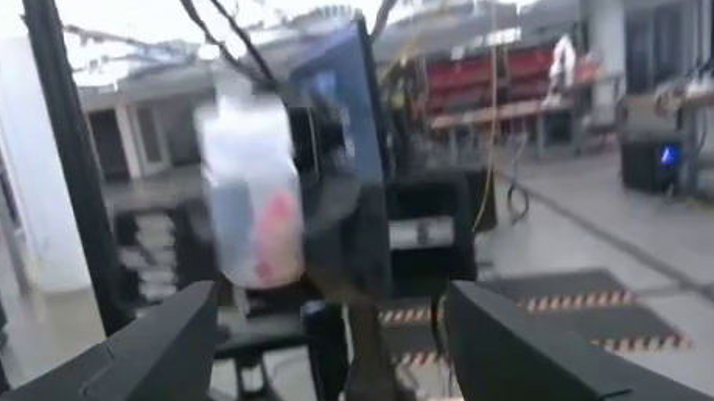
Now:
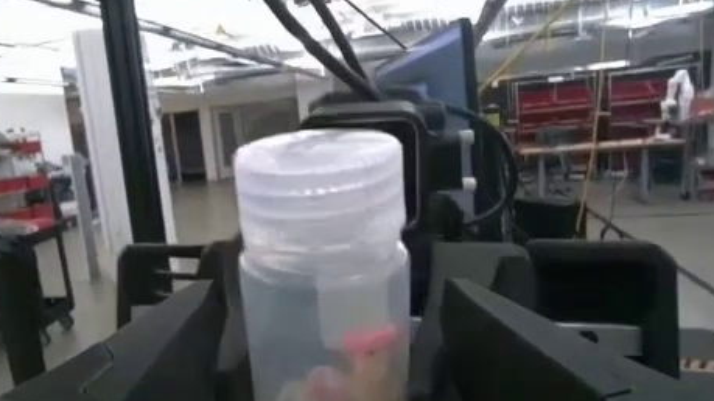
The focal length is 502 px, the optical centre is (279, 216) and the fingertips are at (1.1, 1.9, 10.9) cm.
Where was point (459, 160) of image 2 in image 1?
[343, 138]
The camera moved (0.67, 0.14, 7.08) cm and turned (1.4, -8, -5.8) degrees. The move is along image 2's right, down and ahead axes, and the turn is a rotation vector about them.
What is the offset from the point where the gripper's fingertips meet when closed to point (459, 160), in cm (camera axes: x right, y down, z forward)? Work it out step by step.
Match in image 1: (343, 138)
Lens distortion: small
Corrected for the turn = (343, 138) rotated by (-1.4, 8, 5.8) degrees = (423, 159)
Parallax in x = 423 - 459 = -36 px
Pixels from centre = 423 - 279 = 144 px
Depth = (focal length * move right - pixels from centre * move ahead) / parallax = (502 * 0.67 - 144 * 7.08) / (-36) = (336.34 - 1019.52) / (-36) = -683.18 / (-36) = 19.0 cm
Right of the camera = (x - centre x) * depth / focal length = (459 - 279) * 19.0 / 502 = 6.8 cm
Down from the camera = (y - centre y) * depth / focal length = (160 - 216) * 19.0 / 502 = -2.1 cm
Offset = (right, down, depth) - fingertips = (6.8, -2.1, 19.0) - (1.1, 1.9, 10.9) = (5.7, -4.0, 8.1) cm
Is that point where the fingertips would close? no
